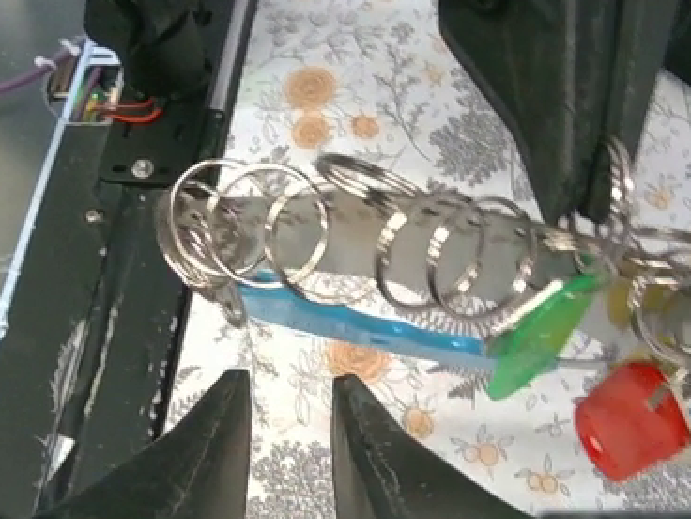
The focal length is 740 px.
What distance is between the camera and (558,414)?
17.24 inches

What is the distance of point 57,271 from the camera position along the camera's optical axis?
498mm

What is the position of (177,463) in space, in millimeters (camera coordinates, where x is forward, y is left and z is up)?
(93, 22, -26)

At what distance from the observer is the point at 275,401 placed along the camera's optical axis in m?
0.45

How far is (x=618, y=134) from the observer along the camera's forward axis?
0.13 meters

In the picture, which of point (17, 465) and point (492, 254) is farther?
point (17, 465)

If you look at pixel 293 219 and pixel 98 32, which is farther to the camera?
pixel 98 32

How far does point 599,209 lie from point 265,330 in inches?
14.23

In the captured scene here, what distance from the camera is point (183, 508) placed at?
7.7 centimetres

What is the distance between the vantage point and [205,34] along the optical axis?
580mm

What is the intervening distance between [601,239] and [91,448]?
15.36 inches

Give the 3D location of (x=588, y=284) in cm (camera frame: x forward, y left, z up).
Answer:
(13.5, -4.3, -0.5)

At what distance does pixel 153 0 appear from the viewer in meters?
0.45

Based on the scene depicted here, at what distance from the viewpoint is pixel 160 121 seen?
1.782 feet

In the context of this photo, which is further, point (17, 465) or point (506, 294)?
point (17, 465)

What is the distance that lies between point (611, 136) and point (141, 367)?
1.287ft

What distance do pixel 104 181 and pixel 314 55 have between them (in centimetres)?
18.8
